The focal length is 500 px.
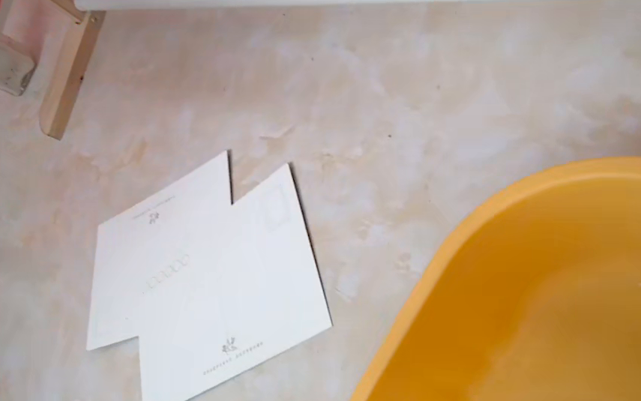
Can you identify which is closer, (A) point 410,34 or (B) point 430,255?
(B) point 430,255

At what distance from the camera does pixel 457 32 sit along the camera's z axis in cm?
25.5

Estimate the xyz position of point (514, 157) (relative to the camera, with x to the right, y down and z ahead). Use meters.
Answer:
(0.083, -0.016, 0.219)

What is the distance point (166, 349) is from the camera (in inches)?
12.07

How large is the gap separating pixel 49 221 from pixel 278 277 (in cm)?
27.6

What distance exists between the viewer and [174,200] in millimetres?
346

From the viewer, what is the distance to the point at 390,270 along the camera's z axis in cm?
23.5

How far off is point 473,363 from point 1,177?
1.736ft

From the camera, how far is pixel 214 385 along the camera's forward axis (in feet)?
0.901

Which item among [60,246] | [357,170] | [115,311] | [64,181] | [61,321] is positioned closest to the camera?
[357,170]

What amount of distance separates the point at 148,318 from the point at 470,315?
231 millimetres

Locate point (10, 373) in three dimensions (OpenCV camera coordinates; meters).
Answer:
(-0.265, 0.139, 0.413)

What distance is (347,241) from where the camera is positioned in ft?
0.833

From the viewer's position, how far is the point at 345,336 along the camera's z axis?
23.8 cm

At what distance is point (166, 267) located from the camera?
33.1cm

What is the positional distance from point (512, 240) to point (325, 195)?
12.6 centimetres

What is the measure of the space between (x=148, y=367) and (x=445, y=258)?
0.767ft

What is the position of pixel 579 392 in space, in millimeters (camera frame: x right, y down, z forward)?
(91, 63, 171)

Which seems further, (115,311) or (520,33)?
(115,311)

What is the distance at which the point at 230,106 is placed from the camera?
13.42 inches

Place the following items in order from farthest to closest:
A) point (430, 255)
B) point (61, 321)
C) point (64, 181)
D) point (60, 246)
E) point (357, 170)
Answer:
1. point (64, 181)
2. point (60, 246)
3. point (61, 321)
4. point (357, 170)
5. point (430, 255)

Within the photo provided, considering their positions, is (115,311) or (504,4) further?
(115,311)
